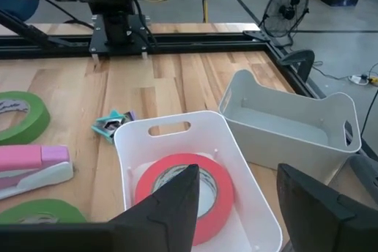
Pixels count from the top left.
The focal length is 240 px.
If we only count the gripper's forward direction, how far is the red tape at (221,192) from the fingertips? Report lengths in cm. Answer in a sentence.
Looking down the gripper's axis, the fingertips are behind the red tape at (221,192) by 15.4 centimetres.

